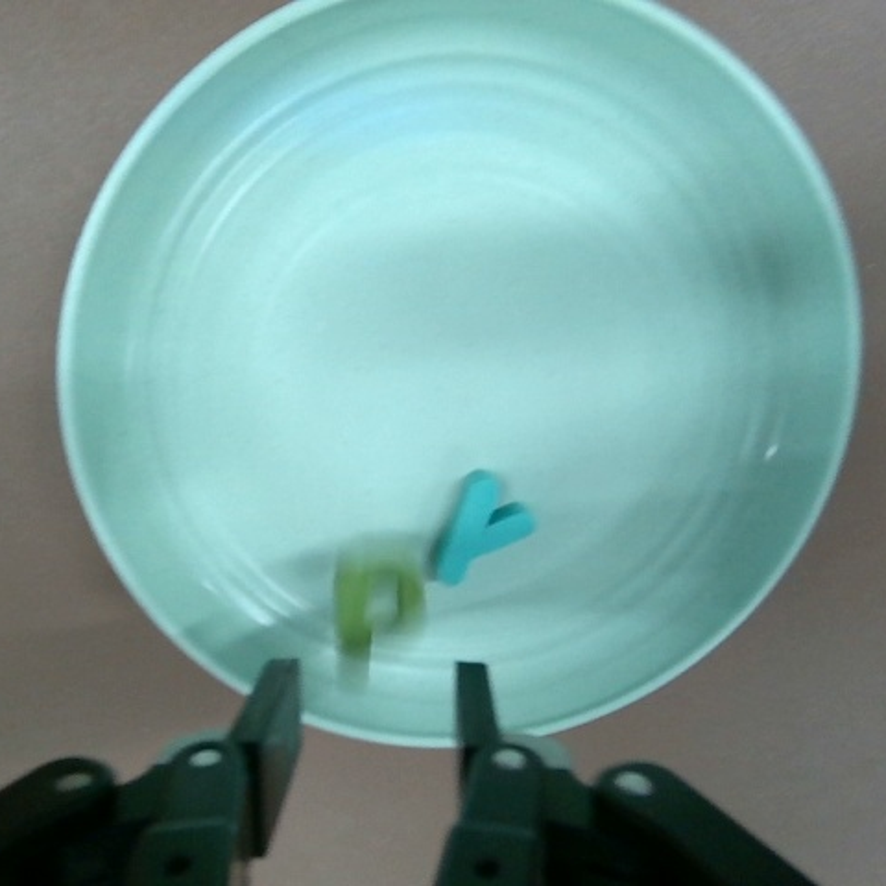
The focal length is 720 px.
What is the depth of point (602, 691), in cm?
21.2
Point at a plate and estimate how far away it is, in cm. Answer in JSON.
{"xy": [294, 279], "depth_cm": 18.3}
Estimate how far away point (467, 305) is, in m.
0.19
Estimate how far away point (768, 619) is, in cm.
23.5
